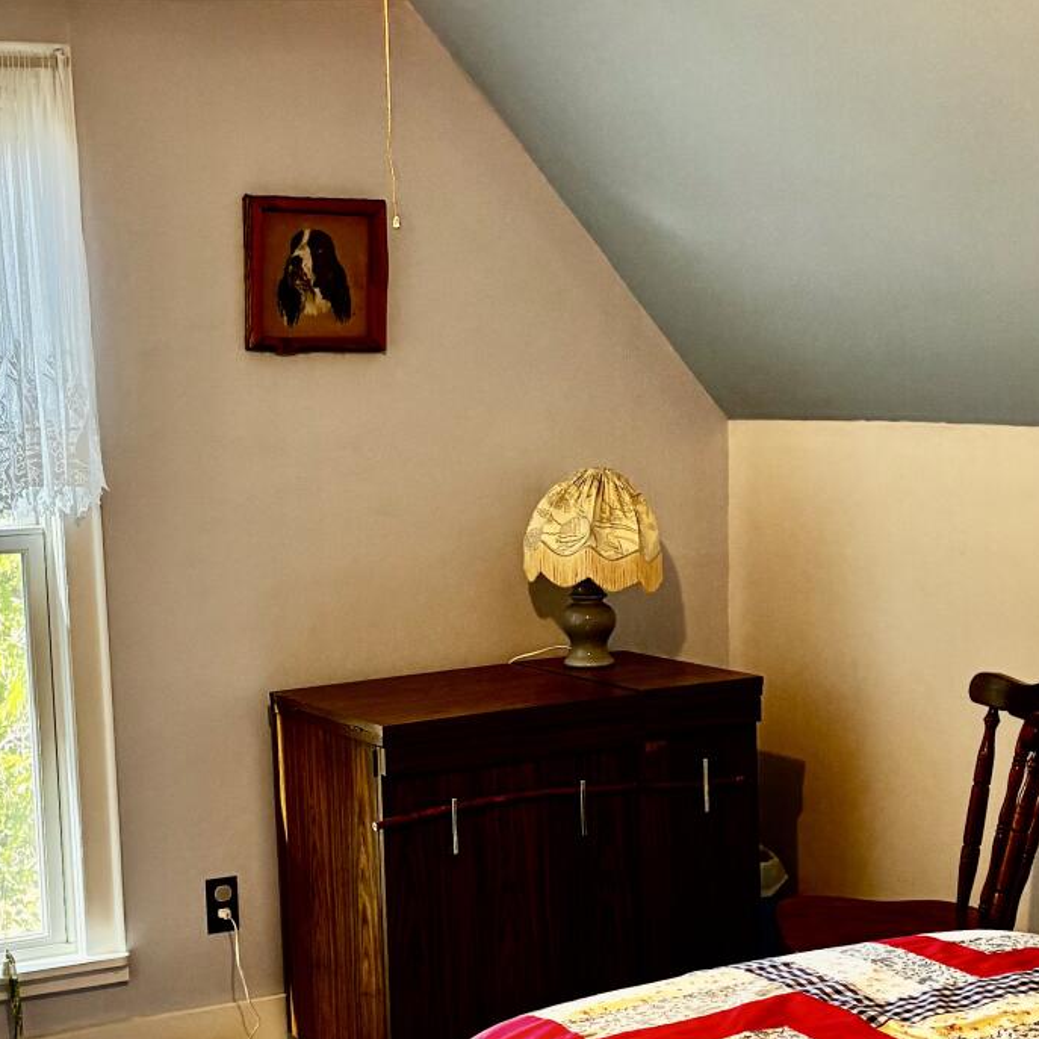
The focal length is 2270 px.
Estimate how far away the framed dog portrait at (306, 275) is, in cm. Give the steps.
Opposite edges: (312, 197), (312, 353)
True size ≈ 31.6 cm
Size in pixels = 353 − 197 = 156 px
Distance = focal length × true size ÷ size in pixels = 2270 × 31.6 ÷ 156 = 459.8 cm
